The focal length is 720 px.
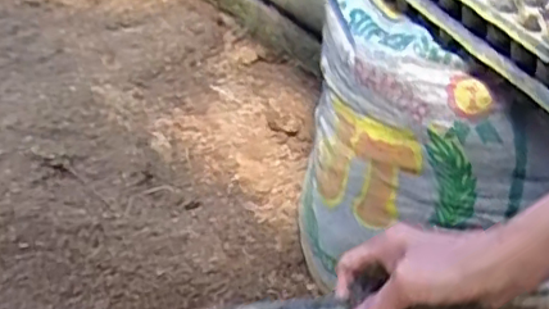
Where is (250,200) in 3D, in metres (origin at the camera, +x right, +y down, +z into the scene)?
(-0.035, 0.068, 1.075)

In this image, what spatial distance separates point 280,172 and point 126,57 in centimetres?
41.7

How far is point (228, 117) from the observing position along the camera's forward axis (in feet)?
4.186

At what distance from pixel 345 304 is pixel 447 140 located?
0.259m

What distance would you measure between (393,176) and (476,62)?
148 millimetres

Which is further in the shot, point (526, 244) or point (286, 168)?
point (286, 168)

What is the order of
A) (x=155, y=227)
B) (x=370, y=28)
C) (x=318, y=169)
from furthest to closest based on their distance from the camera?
1. (x=155, y=227)
2. (x=318, y=169)
3. (x=370, y=28)

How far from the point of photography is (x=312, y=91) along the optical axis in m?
1.333

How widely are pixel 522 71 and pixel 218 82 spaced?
0.807 metres

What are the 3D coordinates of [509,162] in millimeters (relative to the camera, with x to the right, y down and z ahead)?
(227, 7, 693)

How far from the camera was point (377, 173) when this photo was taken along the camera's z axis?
76.4cm

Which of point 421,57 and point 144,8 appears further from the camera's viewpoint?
point 144,8

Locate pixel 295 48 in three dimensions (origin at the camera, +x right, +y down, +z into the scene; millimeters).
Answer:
(41, -206, 1377)

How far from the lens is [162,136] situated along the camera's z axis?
3.686 feet

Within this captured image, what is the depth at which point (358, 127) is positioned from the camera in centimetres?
76.7

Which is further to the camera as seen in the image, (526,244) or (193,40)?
(193,40)

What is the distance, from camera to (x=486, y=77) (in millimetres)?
683

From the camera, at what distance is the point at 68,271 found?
0.836m

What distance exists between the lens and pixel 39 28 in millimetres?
1462

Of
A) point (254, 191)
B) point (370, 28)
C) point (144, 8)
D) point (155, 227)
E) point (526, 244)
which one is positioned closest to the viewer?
point (526, 244)

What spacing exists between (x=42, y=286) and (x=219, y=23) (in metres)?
0.796

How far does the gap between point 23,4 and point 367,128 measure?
111.5cm

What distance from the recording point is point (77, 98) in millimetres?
1101
